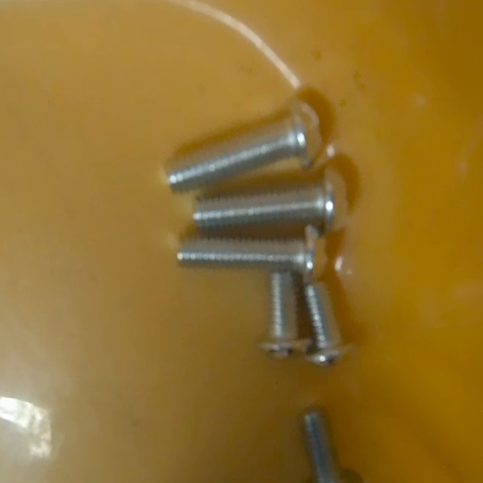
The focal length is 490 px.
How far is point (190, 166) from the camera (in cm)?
7.8
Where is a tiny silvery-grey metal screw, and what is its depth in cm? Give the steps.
Location: (284, 138)
Opposite edges: (175, 191), (319, 125)
Size in pixels = √((319 − 175)² + (191 − 125)²) = 158 px
Actual size ≈ 2.4 cm
Distance = focal length × actual size ÷ size in pixels = 490 × 2.4 ÷ 158 = 7.4 cm
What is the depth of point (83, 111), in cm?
7.5
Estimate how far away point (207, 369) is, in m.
0.089
